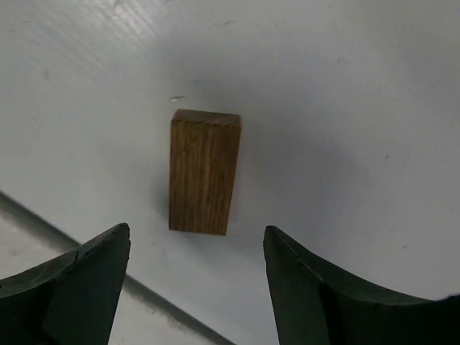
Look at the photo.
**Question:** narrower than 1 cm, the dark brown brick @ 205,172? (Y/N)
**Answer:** N.

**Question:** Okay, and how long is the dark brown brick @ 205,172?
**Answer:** Approximately 6.0 cm.

